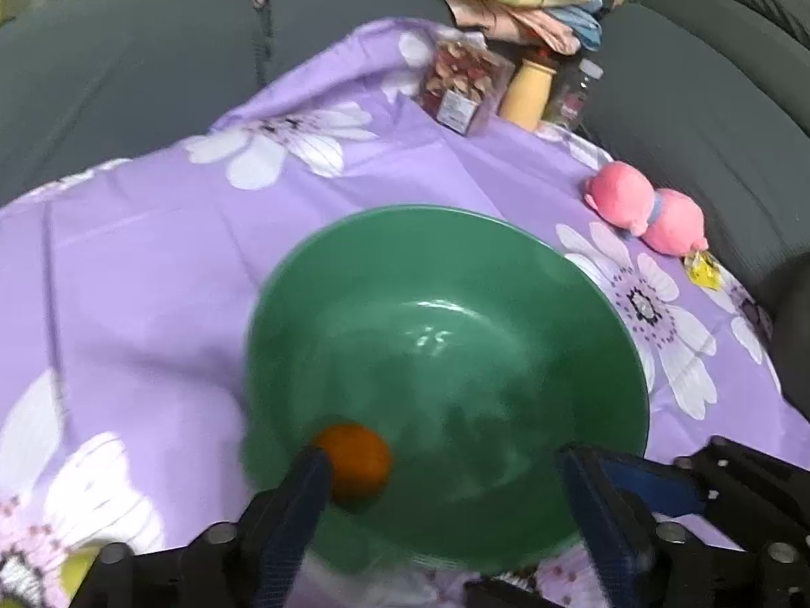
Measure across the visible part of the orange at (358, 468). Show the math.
True size ≈ 4.1 cm
Edges: (343, 423), (369, 500)
Apparent size = √((369 − 343)² + (500 − 423)²) = 81 px
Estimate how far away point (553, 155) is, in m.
0.563
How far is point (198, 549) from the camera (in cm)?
6.5
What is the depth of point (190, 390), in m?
0.185
